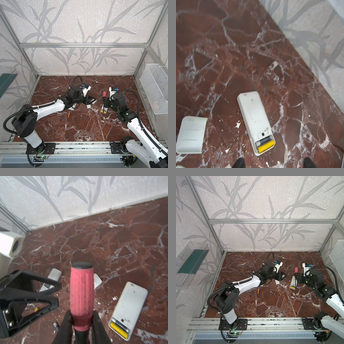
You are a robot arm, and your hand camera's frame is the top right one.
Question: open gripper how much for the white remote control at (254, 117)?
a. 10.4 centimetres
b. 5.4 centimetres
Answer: b. 5.4 centimetres

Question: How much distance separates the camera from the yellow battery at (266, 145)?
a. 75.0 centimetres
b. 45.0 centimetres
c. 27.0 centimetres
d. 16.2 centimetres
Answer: c. 27.0 centimetres

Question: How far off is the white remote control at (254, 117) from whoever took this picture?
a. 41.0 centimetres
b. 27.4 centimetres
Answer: b. 27.4 centimetres

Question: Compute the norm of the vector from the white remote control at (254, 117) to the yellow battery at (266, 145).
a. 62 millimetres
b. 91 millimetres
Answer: a. 62 millimetres

